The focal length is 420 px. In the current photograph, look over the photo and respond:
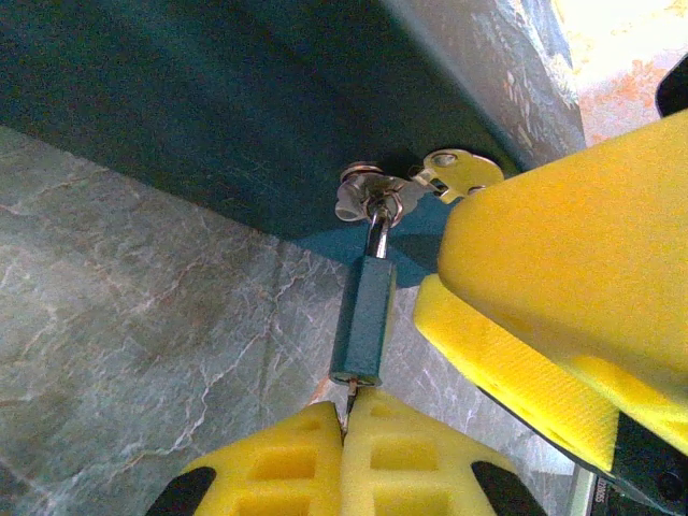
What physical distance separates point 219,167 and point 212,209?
22mm

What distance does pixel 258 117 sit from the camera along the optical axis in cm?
7.8

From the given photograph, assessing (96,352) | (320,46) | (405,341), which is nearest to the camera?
(320,46)

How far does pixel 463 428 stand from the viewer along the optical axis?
199 mm

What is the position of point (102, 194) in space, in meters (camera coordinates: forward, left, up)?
(0.093, 0.053, 0.014)

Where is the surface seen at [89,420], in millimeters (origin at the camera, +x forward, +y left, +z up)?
(83, 50, -32)

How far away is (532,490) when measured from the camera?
249 millimetres

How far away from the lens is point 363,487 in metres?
0.058

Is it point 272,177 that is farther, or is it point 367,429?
point 272,177

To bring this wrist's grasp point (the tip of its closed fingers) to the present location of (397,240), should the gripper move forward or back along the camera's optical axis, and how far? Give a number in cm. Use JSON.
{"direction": "forward", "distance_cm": 3.3}

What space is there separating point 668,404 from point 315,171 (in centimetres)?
7.3

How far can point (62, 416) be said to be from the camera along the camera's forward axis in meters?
0.080

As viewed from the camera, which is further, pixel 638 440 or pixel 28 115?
pixel 638 440

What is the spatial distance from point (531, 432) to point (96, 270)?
0.883ft

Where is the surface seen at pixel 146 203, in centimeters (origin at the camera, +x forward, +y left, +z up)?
(10.1, 4.6, 1.3)

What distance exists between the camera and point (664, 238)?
0.152 feet

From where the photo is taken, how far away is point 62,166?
0.290 ft

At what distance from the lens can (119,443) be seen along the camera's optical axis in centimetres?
8.7

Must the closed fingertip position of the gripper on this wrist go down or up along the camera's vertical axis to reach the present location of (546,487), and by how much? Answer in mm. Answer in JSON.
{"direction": "down", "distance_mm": 111}

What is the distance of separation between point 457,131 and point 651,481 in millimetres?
99

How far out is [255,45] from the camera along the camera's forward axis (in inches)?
2.46

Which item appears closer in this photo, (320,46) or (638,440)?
(320,46)

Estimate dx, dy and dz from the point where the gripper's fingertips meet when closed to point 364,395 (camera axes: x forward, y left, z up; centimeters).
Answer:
(-0.5, -0.4, 0.6)

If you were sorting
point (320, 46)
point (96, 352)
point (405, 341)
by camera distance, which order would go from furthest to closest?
1. point (405, 341)
2. point (96, 352)
3. point (320, 46)

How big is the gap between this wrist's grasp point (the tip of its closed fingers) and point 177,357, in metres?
0.041

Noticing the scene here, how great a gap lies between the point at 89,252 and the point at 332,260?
79 millimetres

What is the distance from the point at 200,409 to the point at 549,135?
0.360ft
